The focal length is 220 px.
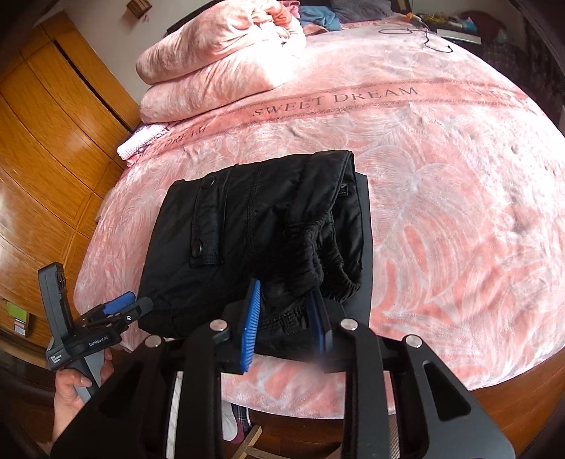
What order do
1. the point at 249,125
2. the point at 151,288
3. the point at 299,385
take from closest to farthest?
the point at 299,385 → the point at 151,288 → the point at 249,125

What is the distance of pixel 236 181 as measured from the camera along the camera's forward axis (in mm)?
221

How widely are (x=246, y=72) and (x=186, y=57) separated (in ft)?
0.766

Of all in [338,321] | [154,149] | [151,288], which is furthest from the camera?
[154,149]

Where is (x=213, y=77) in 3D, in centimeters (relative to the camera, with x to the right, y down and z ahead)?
(-22.5, -49.3, 53.6)

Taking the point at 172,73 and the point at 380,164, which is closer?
the point at 380,164

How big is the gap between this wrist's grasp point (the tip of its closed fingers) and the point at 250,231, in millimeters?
79

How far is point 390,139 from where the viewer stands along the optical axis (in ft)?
1.012

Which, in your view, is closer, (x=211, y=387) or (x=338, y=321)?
(x=211, y=387)

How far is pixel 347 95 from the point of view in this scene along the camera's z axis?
1.359ft

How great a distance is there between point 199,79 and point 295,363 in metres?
0.795

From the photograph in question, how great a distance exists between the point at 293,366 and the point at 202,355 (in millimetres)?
183

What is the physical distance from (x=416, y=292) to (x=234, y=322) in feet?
0.665

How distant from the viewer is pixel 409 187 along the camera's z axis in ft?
0.844

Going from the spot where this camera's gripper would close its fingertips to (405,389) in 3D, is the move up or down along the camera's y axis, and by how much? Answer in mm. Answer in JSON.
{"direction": "down", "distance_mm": 17}

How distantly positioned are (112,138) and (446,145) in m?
2.412

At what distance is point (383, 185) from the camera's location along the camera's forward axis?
275 millimetres

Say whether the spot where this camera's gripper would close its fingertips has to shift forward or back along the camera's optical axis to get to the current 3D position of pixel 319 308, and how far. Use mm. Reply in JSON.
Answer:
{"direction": "back", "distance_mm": 40}

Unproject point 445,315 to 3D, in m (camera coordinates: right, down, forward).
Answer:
(0.171, 0.089, 0.170)

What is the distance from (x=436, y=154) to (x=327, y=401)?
36.9 centimetres

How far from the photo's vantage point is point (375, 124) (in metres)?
0.337

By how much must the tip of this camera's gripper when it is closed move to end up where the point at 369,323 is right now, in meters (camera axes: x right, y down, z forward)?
(0.090, 0.060, 0.073)

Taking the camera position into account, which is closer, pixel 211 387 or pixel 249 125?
pixel 211 387

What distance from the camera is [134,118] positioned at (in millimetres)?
1669

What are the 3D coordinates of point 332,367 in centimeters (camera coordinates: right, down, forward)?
(1.7, 4.8, 6.4)

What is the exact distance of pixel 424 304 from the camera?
187 mm

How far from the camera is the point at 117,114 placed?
4.789 feet
